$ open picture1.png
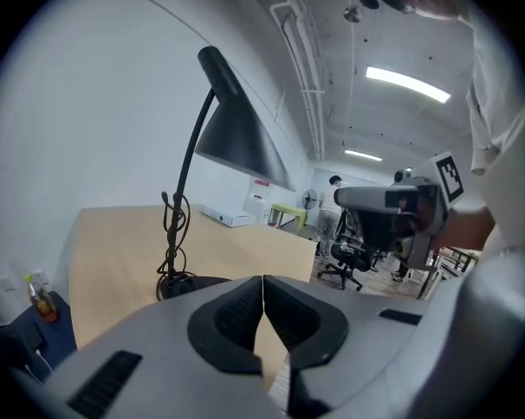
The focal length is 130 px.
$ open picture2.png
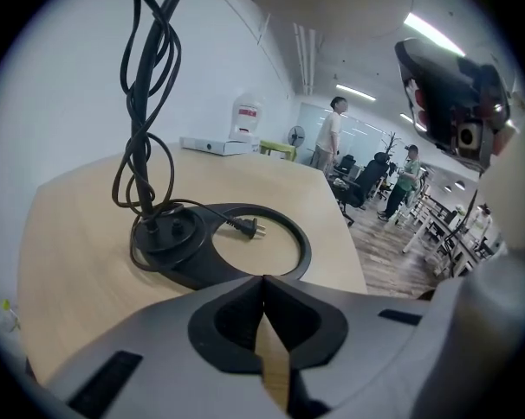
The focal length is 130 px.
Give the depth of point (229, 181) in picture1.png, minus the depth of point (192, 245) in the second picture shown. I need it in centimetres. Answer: 127.0 cm
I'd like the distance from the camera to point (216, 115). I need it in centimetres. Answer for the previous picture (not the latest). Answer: roughly 13.9 cm
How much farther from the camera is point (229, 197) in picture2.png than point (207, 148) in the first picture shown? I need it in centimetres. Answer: 12.8 cm
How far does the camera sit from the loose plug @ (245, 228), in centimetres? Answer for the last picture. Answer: roughly 15.9 cm
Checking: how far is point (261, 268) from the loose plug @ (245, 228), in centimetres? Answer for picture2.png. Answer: roughly 5.2 cm
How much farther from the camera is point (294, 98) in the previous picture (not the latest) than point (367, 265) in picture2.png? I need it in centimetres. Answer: 101.3 cm
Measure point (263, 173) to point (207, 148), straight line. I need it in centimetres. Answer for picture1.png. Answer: roughly 6.7 cm
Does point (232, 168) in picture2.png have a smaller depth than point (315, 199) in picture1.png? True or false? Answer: true
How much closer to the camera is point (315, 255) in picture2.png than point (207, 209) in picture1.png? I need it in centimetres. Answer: 66.2 cm
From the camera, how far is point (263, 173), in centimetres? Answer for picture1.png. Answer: roughly 14.1 cm
